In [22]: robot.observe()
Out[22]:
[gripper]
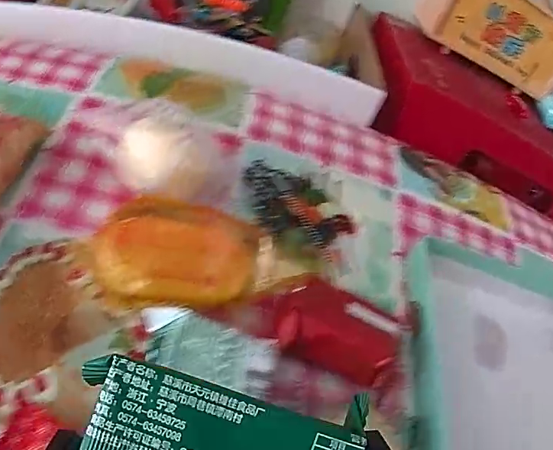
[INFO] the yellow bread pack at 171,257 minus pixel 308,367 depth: -1.3 inches
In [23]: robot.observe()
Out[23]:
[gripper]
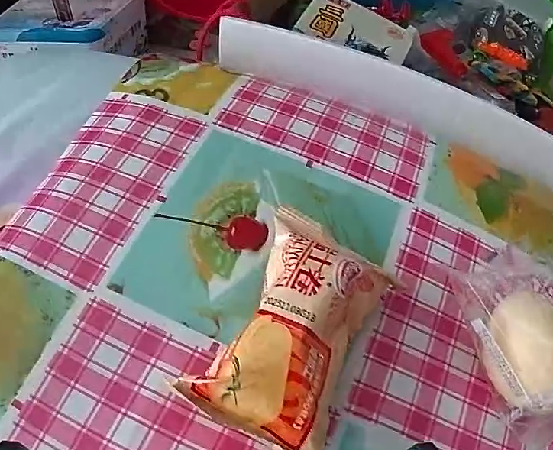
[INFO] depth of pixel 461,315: 8.8 inches
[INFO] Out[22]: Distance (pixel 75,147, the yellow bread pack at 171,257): 5.4 inches
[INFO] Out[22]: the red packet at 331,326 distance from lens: 8.9 inches
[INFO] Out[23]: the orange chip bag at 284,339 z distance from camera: 6.4 inches
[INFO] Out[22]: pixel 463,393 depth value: 10.3 inches
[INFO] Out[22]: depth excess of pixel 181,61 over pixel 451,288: 3.1 inches
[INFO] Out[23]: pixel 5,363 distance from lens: 7.0 inches
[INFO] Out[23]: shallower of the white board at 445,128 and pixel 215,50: the white board at 445,128
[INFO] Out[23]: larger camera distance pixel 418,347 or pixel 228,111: pixel 228,111
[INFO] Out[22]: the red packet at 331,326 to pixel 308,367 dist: 1.2 inches
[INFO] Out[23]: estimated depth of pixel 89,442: 6.4 inches
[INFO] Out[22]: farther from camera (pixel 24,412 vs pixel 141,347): pixel 141,347
